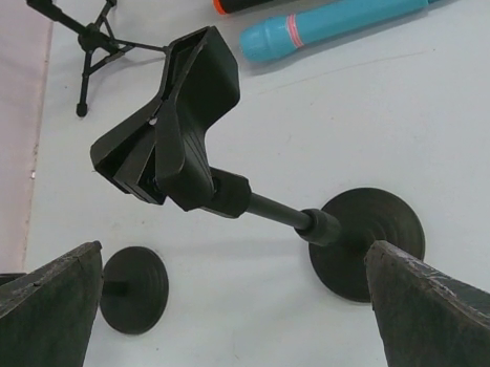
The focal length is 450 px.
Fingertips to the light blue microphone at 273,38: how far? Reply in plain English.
The straight-line distance between the gripper tips and the light blue microphone at 273,38 is 0.407 m.
